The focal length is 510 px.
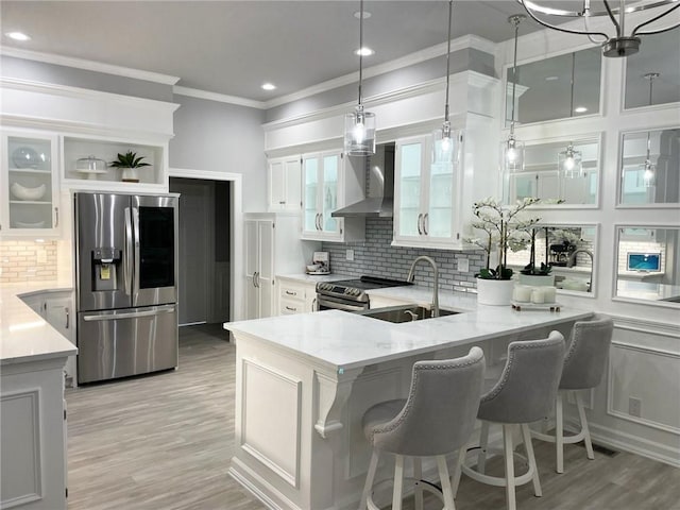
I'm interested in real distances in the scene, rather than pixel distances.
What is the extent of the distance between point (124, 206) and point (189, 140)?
1.40m

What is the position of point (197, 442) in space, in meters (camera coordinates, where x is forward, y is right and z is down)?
(3.51, -0.99, 1.29)

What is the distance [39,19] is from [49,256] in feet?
7.29

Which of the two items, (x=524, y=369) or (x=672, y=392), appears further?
(x=672, y=392)

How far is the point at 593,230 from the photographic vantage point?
12.1ft

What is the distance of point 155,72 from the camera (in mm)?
5109

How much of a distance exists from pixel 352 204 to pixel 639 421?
315 cm

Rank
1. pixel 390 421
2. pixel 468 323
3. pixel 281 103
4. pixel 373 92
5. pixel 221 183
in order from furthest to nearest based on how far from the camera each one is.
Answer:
1. pixel 221 183
2. pixel 281 103
3. pixel 373 92
4. pixel 468 323
5. pixel 390 421

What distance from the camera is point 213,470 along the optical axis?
3117 mm

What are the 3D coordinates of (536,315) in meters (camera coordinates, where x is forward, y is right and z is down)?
(3.38, 1.30, 0.40)

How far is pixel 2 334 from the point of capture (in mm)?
2508

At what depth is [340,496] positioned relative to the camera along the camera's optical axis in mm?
2570

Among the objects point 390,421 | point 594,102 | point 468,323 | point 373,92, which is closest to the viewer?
point 390,421

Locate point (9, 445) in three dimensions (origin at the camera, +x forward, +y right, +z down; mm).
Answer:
(2129, -1385, 798)

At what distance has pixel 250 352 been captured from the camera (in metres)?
2.83

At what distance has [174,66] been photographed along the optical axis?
4883 millimetres

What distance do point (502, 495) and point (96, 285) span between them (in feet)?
12.3

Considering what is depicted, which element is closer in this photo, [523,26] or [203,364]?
[523,26]

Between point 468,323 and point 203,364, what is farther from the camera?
point 203,364

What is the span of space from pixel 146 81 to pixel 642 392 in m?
5.16

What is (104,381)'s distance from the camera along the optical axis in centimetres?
479

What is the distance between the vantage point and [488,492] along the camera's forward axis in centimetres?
289

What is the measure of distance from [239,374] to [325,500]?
828mm
